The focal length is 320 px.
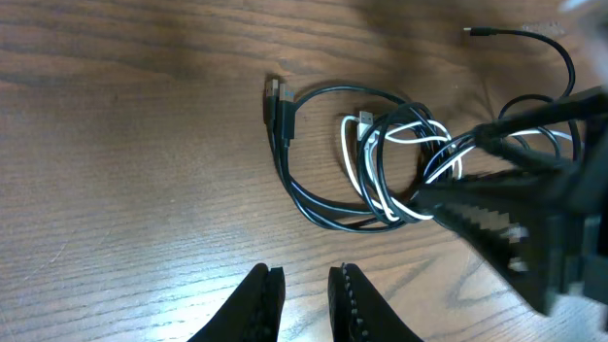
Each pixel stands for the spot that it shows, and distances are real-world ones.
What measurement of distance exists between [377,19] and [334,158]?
13.9cm

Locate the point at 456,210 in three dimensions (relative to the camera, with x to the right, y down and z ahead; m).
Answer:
(0.078, 0.020, 0.160)

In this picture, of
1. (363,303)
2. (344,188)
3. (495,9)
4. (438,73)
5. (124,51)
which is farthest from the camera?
(495,9)

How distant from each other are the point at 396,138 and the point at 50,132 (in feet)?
0.85

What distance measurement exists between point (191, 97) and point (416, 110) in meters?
0.19

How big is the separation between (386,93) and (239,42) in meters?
0.13

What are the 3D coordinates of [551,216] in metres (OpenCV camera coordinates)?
(0.087, 0.016, 0.108)

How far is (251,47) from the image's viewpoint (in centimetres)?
24.4

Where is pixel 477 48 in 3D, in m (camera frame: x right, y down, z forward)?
(0.190, -0.134, 0.340)

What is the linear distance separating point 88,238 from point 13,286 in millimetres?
44

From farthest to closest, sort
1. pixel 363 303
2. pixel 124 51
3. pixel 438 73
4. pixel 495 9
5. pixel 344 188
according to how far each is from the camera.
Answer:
pixel 495 9 → pixel 438 73 → pixel 344 188 → pixel 124 51 → pixel 363 303

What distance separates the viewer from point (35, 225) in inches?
7.43

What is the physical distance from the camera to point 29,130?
190 millimetres

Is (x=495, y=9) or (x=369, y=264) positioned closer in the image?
(x=369, y=264)

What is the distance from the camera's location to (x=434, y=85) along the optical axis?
0.31 metres

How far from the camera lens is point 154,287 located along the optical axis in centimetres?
21.1

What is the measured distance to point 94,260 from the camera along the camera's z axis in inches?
7.84

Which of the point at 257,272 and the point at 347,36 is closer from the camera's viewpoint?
the point at 257,272

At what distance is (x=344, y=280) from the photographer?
8.5 cm

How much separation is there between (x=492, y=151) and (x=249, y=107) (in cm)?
17.7

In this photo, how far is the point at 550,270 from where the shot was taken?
11.5cm

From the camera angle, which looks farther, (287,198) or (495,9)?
(495,9)

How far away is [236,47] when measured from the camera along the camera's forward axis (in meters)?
0.24
